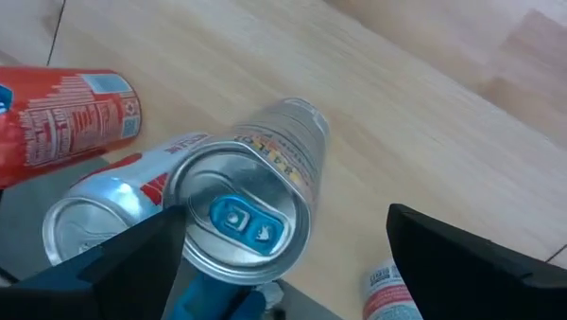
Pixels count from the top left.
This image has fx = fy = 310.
- To find the can at pixel (49,117) in a copy of this photo flipped top-to-bottom, should you look on the right or left?
- Left
- Would it be wrong to say the gripper is to the right of the can at pixel (49,117) in the wrist camera image?
- No
